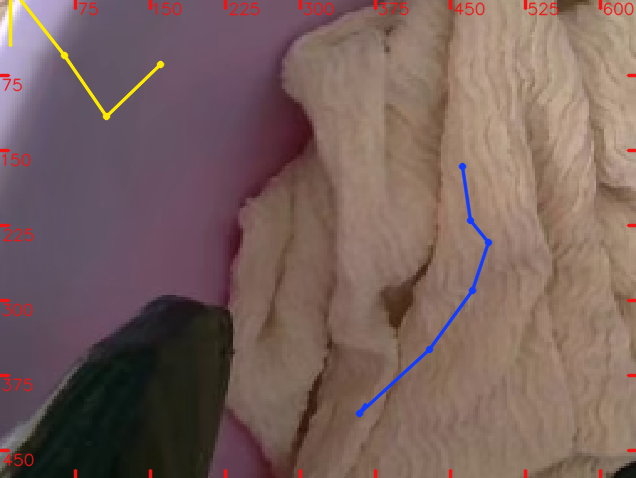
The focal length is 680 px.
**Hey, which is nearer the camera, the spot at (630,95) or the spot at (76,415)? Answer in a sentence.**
The spot at (76,415) is nearer.

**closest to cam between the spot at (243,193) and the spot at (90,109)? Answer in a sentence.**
Pretty sure it's the spot at (90,109).

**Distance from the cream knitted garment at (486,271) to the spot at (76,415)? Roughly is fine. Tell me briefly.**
~9 centimetres

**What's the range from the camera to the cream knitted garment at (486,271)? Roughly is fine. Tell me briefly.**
13 centimetres or so.

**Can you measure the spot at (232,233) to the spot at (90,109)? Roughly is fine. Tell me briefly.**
Somewhere around 5 centimetres.

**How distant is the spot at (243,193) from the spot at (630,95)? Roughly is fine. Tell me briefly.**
About 8 centimetres, straight-line.

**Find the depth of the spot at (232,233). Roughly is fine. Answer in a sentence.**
It's roughly 15 centimetres from the lens.

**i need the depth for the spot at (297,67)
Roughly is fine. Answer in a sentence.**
I'd say 14 centimetres.

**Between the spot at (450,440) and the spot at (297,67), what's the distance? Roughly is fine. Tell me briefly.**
roughly 8 centimetres

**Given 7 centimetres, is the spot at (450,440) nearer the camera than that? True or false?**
false

